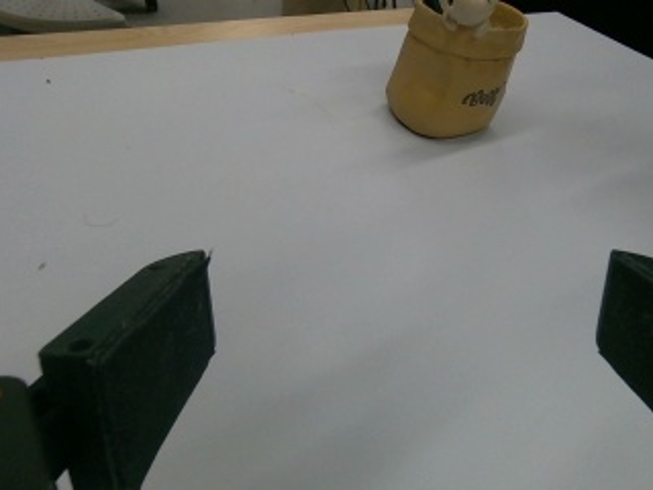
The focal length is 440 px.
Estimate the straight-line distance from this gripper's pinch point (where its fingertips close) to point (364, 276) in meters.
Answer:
0.104

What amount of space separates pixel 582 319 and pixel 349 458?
0.134 metres

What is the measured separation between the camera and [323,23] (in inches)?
19.49

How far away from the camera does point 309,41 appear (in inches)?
16.15

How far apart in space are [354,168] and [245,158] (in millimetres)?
67

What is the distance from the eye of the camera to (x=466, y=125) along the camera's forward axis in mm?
303

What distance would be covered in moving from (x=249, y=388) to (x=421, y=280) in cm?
9.7

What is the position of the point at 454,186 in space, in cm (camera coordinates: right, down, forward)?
(8.1, -3.7, 27.5)

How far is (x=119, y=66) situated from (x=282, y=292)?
24.4cm

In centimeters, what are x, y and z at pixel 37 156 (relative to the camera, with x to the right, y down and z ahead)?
(-16.0, -4.9, 25.7)

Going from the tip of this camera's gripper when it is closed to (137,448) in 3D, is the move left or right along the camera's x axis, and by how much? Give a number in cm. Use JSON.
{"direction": "left", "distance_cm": 4.6}

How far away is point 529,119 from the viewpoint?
1.147 ft

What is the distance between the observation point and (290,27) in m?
0.473

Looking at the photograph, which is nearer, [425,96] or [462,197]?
[462,197]

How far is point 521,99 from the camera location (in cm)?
37.4

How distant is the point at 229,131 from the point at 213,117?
0.065ft

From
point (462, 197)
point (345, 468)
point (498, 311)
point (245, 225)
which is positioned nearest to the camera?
point (345, 468)

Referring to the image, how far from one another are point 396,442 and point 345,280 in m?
0.078

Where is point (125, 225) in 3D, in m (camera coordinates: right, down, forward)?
(-0.099, -0.010, 0.226)

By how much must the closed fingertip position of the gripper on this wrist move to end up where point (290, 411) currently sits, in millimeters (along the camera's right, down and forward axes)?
(-31, 55, 54)

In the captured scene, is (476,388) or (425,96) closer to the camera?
(476,388)

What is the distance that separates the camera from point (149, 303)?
0.072m

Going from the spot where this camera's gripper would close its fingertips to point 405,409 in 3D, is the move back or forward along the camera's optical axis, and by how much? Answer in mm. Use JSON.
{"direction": "forward", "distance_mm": 58}

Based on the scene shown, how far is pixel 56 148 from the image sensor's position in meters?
0.265

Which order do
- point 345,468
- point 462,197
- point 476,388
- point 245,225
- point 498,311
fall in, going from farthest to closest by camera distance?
point 462,197
point 245,225
point 498,311
point 476,388
point 345,468

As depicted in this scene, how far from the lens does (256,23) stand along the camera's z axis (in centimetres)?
47.1
